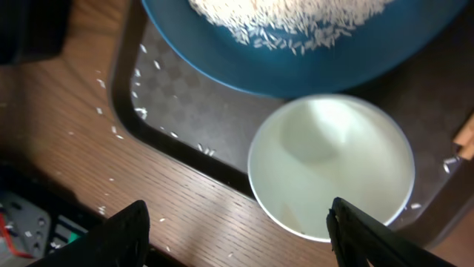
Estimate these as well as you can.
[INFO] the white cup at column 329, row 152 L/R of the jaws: right
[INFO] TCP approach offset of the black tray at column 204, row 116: 129 mm
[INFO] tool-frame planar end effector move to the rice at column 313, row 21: 57 mm to the right; 72 mm up
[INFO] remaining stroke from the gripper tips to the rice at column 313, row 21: 122 mm
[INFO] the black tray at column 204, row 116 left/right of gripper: left
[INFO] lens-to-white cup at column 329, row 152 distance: 185 mm
